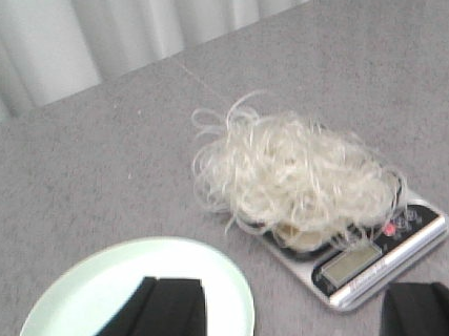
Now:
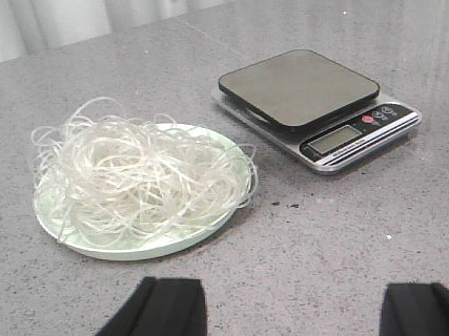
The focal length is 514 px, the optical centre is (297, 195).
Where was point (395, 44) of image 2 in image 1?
[417, 96]
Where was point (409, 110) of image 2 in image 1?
[435, 214]
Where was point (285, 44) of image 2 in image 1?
[293, 97]
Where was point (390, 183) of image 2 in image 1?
hidden
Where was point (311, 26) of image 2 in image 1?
[322, 69]
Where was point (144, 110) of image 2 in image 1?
[137, 204]
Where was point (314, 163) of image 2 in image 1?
[329, 299]
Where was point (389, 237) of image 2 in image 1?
out of view
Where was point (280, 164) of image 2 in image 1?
[289, 289]
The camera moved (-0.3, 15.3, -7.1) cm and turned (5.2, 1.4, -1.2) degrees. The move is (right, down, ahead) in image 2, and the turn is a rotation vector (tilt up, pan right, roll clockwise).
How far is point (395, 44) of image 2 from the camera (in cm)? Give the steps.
In image 1: (417, 96)
Lens distortion: small
With the camera's turn undone = (417, 96) rotated by (-5.2, -1.4, 1.2) degrees = (404, 146)
Disparity in y = 146 - 44 = 102 px
Pixels from centre = 146 - 195 = -49 px
Depth = (focal length · move down - pixels from centre · move ahead) / disparity = (514 · 15.3 - (-49) · (-7.1)) / 102 = (7864.2 - 347.9) / 102 = 7516.3 / 102 = 73.7 cm
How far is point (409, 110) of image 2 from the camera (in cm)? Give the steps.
In image 1: (435, 214)
Lens distortion: small
With the camera's turn undone = (435, 214) rotated by (-5.2, -1.4, 1.2) degrees = (422, 264)
Disparity in y = 264 - 110 = 154 px
Pixels from centre = 264 - 195 = 69 px
Depth = (focal length · move down - pixels from centre · move ahead) / disparity = (514 · 15.3 - 69 · (-7.1)) / 154 = (7864.2 - (-489.9)) / 154 = 8354.1 / 154 = 54.2 cm
